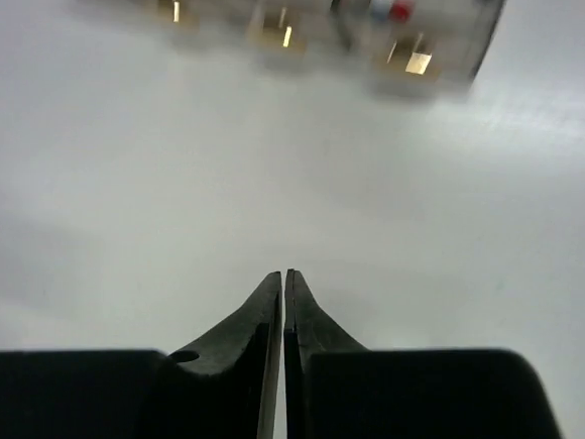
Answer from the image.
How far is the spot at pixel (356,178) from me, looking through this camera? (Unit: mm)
Looks like 264 mm.
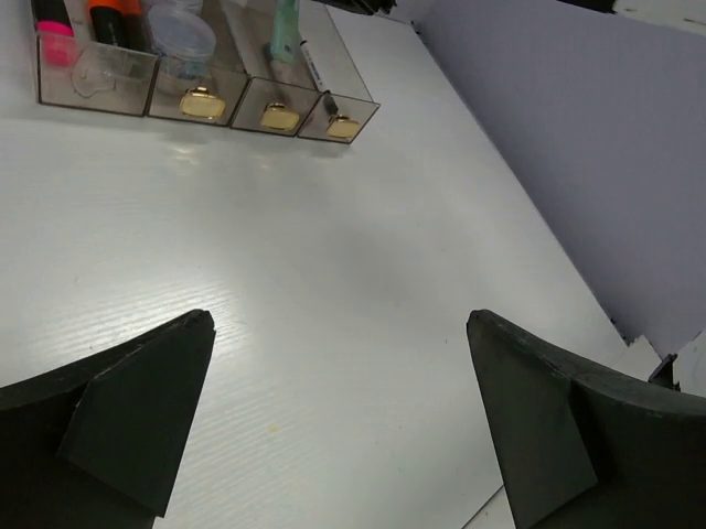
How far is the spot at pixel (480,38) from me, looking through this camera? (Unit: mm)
Looks like 803 mm.
